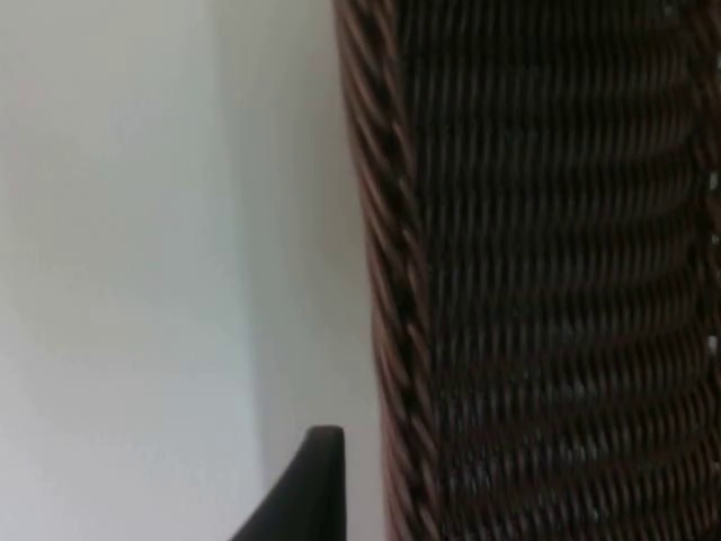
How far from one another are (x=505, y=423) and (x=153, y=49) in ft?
0.589

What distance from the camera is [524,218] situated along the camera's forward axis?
25.9cm

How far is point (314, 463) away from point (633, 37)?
0.731 feet

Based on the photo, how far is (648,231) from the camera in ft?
0.904

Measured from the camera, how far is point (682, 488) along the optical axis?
0.920 ft

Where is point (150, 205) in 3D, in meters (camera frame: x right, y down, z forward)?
(-0.071, -0.025, 0.228)

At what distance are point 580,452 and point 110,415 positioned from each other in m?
0.171

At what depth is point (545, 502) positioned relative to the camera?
26.3 cm

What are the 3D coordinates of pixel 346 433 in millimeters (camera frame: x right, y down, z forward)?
(-7, 54, 248)

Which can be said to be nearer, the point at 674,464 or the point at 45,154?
the point at 45,154

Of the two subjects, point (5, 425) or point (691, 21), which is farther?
point (691, 21)

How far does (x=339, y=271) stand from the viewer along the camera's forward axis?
247mm

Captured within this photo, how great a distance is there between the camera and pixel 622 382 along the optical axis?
272mm

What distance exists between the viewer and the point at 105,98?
225mm

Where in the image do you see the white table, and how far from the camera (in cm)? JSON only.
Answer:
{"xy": [125, 225], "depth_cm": 22.6}

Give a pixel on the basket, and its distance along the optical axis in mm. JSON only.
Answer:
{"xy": [541, 272], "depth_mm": 261}

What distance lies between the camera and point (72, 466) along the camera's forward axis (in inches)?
8.73

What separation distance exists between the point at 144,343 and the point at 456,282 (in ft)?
0.361
